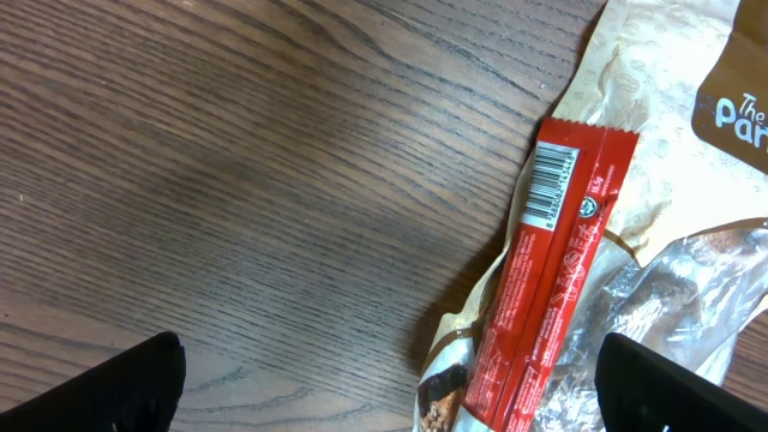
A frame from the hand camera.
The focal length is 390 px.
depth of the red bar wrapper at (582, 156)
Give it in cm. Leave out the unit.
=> 14.5
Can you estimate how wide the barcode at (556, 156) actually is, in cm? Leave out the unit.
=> 1.3
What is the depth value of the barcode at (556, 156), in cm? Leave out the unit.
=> 14.9
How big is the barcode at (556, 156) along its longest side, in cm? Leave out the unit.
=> 3.2
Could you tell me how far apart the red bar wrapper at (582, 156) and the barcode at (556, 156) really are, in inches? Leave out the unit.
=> 0.4
